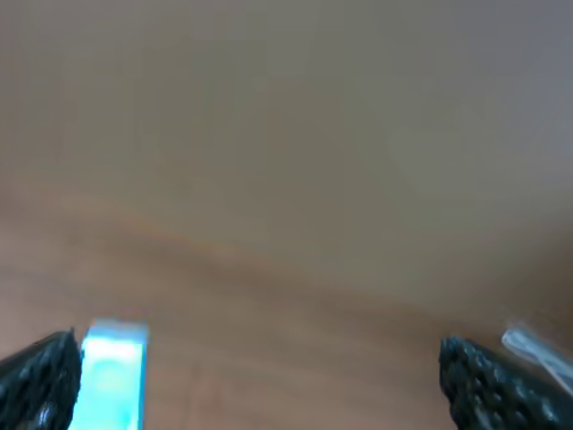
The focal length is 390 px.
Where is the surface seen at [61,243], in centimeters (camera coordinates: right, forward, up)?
(-32.3, 53.7, -4.0)

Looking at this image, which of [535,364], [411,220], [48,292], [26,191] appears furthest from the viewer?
[535,364]

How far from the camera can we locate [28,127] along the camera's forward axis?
0.58m

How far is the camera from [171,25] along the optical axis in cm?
53.0

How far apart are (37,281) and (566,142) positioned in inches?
33.33

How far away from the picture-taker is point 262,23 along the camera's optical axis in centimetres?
54.0

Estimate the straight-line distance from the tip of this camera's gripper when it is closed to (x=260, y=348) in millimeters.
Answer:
475

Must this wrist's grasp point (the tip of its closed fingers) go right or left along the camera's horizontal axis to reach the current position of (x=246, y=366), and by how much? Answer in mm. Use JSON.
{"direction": "left", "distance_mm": 48}

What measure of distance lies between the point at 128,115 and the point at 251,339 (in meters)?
0.39

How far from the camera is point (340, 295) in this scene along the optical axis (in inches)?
29.71

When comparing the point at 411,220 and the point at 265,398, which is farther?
the point at 411,220

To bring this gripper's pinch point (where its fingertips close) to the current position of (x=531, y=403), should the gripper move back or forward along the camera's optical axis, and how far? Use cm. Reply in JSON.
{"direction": "back", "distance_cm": 2.7}

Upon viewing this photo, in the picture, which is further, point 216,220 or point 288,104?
point 216,220

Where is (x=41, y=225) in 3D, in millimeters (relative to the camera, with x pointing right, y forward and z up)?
(-360, 547, -15)

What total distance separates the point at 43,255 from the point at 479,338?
2.817ft

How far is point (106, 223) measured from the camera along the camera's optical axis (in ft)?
2.03

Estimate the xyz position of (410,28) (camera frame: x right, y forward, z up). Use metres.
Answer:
(0.177, 0.564, 0.269)

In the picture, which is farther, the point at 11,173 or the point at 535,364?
the point at 535,364

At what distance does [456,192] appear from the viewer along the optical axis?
713 mm

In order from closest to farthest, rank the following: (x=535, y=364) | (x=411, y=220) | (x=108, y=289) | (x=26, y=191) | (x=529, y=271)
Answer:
(x=108, y=289), (x=26, y=191), (x=411, y=220), (x=529, y=271), (x=535, y=364)

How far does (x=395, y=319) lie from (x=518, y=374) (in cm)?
74.2

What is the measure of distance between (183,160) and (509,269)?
0.69 meters

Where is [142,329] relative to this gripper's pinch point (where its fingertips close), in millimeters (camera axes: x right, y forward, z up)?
(-176, 384, -110)

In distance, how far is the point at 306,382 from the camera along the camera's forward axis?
1.735 feet

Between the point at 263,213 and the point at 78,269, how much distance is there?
0.31m

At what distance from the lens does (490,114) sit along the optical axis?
2.109ft

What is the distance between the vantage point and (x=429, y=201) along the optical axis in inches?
28.18
